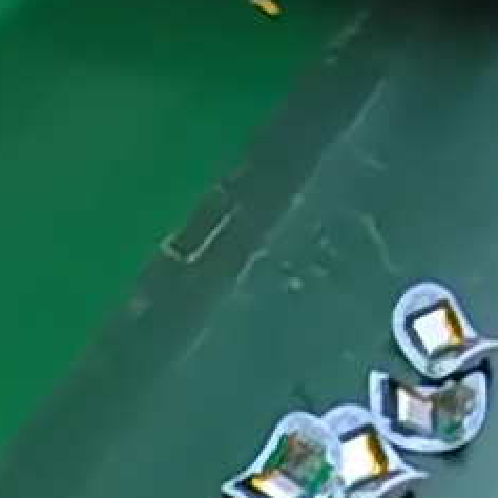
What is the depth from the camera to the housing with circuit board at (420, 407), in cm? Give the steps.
Opposite edges: (368, 405), (487, 405)
Physical span across the view ≈ 4.5 cm
Span in the image = 487 - 368 = 119 px
Focal length ≈ 1310 px
Distance from the camera = focal length × physical span / span in the image = 1310 × 4.5 / 119 = 49.5 cm
